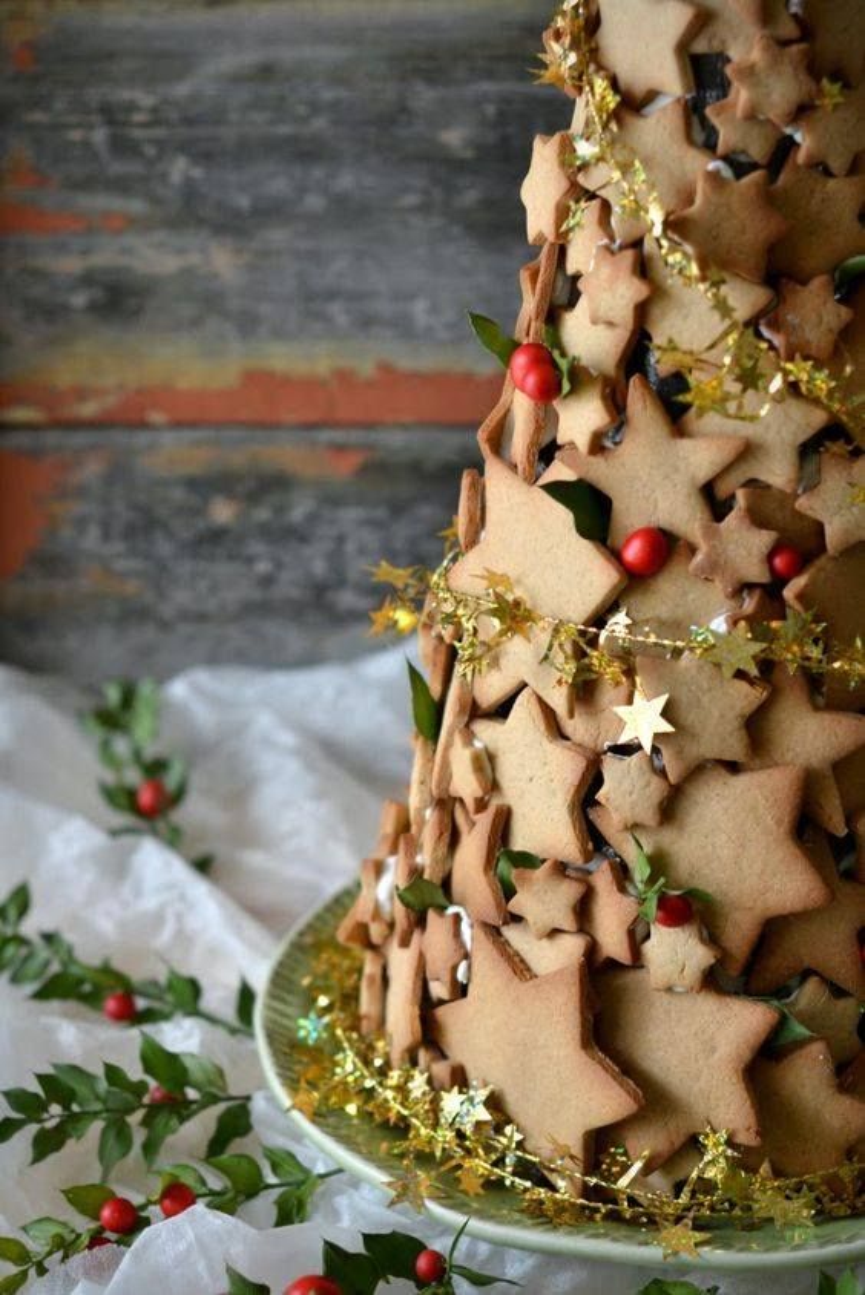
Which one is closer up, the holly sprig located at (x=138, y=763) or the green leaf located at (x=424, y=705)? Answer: green leaf
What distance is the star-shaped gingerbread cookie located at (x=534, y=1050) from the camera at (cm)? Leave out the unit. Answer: 63.1
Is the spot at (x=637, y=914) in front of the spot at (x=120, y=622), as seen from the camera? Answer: yes
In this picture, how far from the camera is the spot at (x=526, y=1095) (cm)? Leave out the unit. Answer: 63.6
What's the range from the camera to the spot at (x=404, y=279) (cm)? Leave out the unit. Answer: 99.5
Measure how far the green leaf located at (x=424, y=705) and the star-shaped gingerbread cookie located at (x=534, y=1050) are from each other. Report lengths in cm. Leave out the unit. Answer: 9.9
